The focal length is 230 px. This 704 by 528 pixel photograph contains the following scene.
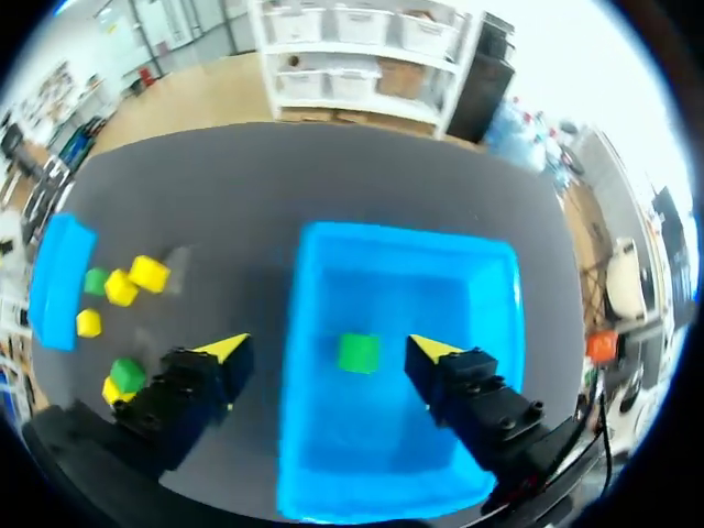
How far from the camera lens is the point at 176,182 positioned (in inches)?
10.69

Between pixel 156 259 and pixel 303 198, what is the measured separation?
202 mm

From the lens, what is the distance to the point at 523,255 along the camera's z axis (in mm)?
228

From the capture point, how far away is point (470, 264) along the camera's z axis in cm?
17.6

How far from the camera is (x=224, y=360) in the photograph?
0.276 ft

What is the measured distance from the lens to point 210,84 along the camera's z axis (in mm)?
1677

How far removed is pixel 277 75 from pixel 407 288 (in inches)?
57.75

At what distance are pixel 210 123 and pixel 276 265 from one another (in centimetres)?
186.0

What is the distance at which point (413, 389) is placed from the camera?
178mm

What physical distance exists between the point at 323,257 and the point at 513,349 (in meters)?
0.17

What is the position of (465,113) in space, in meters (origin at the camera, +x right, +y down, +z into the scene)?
(0.805, -0.905, 1.100)

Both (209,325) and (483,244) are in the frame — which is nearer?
(483,244)

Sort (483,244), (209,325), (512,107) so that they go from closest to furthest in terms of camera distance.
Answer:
(483,244) < (209,325) < (512,107)

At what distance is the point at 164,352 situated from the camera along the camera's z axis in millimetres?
188

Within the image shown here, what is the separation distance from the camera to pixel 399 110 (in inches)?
45.96

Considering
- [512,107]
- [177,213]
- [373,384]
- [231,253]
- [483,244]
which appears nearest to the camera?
[483,244]

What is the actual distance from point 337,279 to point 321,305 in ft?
0.09

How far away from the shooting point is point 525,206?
0.843 ft

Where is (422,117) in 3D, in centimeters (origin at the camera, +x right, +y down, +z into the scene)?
(52.0, -86.0, 117.5)

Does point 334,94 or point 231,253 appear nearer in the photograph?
point 231,253

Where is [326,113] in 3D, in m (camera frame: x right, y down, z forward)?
(-0.079, -0.932, 1.309)

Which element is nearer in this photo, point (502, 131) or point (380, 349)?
point (380, 349)

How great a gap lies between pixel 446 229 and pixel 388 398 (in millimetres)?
185
